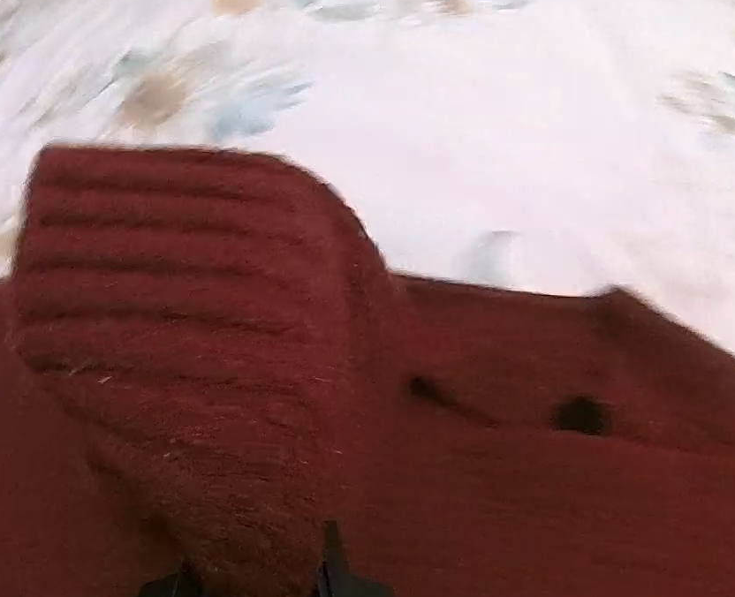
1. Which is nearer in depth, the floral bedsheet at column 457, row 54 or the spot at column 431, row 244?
spot at column 431, row 244
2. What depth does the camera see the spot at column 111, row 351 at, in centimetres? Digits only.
7.9
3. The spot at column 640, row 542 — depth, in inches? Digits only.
7.0
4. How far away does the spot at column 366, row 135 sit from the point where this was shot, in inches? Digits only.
13.0
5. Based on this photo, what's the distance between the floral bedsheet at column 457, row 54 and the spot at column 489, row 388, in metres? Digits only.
0.286
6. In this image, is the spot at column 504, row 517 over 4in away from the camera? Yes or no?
Yes
